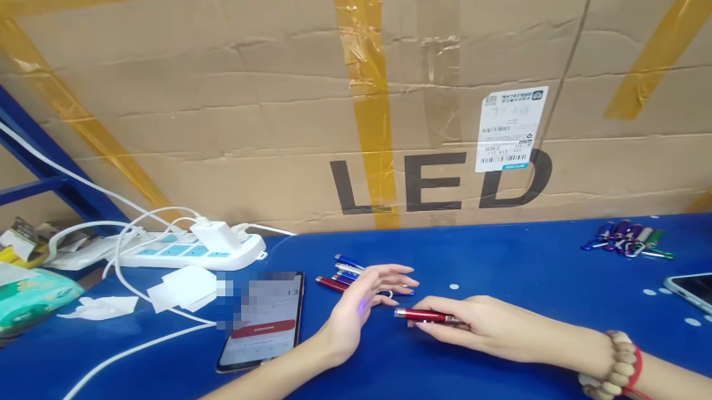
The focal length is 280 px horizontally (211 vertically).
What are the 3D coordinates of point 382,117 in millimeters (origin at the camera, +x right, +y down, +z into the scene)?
(36, -139, 400)

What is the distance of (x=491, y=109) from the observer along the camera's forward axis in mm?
376

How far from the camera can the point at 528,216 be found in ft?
1.494

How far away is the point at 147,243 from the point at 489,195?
558 mm

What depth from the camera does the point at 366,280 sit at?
0.730 feet

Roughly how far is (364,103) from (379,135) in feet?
0.171

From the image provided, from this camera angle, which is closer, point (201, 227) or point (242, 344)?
point (242, 344)

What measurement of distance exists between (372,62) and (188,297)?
43.9 centimetres

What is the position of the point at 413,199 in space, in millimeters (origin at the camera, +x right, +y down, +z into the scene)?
(95, 0, 463)

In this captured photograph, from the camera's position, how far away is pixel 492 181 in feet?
1.419

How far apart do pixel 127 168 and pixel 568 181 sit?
667mm

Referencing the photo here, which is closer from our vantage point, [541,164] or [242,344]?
[242,344]

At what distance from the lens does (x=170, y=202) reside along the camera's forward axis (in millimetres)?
498

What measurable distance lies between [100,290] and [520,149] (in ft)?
2.247

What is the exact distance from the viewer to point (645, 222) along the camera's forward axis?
40.1 cm

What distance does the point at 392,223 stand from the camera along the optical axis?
1.616 feet

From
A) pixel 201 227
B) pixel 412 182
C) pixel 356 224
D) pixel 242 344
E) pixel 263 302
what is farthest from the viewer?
pixel 356 224

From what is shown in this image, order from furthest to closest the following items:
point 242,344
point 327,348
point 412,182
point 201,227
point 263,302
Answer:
point 412,182 > point 201,227 > point 263,302 > point 242,344 > point 327,348

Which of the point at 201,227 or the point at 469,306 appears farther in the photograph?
the point at 201,227

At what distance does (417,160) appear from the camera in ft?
1.407

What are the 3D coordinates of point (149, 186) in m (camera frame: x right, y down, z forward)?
(-0.324, -0.022, 0.485)

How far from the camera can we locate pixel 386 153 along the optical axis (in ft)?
1.409

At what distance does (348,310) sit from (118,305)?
12.59 inches
